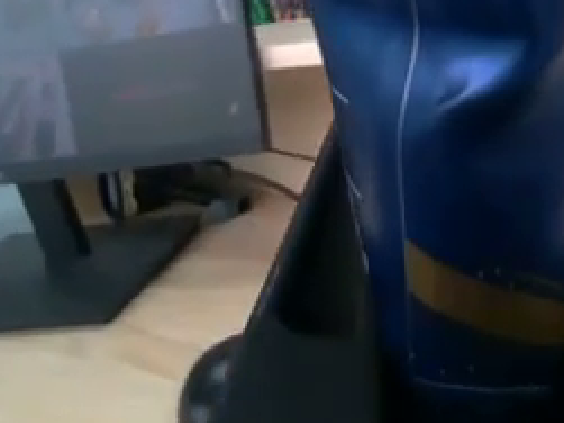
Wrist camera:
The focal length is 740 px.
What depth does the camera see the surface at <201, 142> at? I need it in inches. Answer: Around 23.1 inches.
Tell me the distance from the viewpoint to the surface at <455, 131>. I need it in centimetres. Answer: The surface at <455, 131> sits about 6.0 centimetres away.
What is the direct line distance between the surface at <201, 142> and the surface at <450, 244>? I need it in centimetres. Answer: Around 52.7 centimetres.
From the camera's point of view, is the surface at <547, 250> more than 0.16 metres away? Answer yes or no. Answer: No.
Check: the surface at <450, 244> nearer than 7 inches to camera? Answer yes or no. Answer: Yes.
